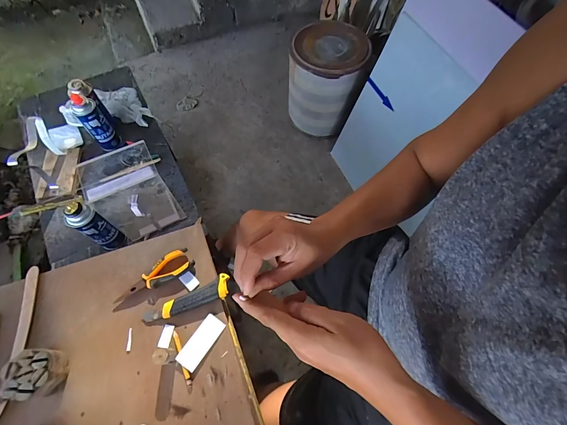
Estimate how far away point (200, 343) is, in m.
0.52
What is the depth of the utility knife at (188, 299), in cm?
54.2
